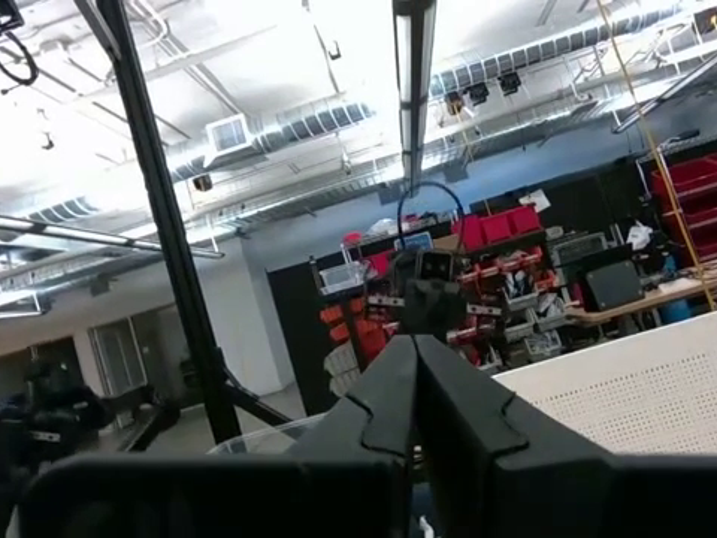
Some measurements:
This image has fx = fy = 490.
Tell me the distance between the camera and the spot at <124, 265>. Report lengths in feet.
Answer: The spot at <124, 265> sits about 16.8 feet away.
Let me know the depth of the spot at <138, 357>. Report lengths in feet.
Answer: The spot at <138, 357> sits about 16.2 feet away.
From where this photo was taken, how far away is the spot at <290, 423>, in feet?
Answer: Around 2.5 feet.
how far away is the spot at <487, 310> from the camera in this shot
Report lengths in feet.
Answer: Approximately 2.1 feet.
